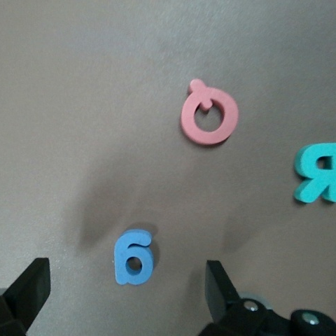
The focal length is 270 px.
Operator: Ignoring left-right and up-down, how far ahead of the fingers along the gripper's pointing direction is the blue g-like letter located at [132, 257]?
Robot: Close to 0.008 m.
